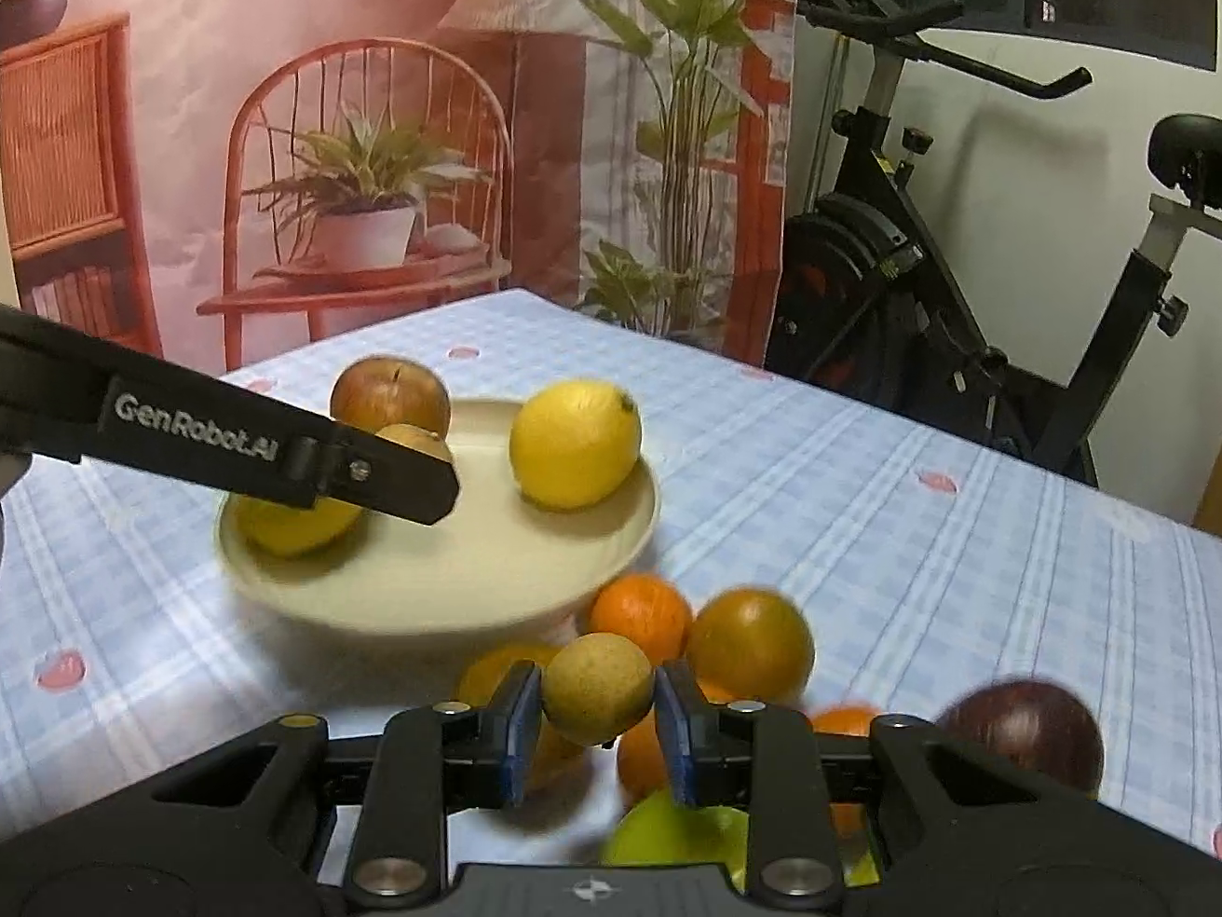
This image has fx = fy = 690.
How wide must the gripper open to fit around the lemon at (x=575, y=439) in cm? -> 5.6 centimeters
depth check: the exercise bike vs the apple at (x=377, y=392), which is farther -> the exercise bike
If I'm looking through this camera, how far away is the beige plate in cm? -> 28.3 centimeters
